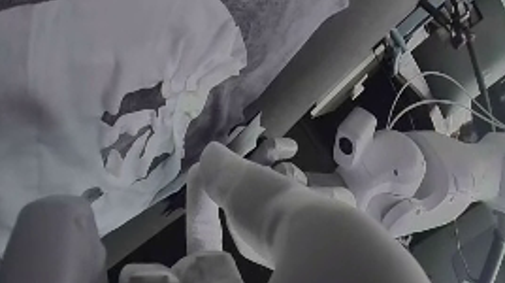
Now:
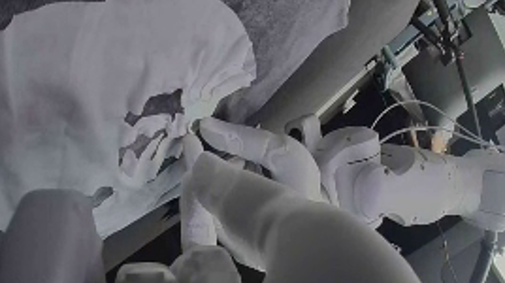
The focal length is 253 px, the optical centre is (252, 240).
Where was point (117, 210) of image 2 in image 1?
[110, 210]
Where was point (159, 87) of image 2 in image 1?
[136, 82]
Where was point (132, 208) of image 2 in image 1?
[126, 207]
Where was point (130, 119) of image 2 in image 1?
[108, 119]
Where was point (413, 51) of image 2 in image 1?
[423, 34]
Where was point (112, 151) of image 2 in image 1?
[93, 153]
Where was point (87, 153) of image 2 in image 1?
[65, 158]
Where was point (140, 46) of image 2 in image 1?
[106, 41]
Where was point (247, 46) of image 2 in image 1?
[234, 31]
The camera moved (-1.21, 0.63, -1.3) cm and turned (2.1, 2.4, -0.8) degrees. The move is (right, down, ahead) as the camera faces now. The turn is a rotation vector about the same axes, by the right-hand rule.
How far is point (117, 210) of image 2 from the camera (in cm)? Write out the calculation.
Match in image 1: (110, 210)
Lens distortion: too large to triangulate
Estimated depth: about 22.9 cm
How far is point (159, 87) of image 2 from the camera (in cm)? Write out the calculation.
Match in image 1: (136, 82)
Lens distortion: too large to triangulate
Estimated depth: about 12.9 cm
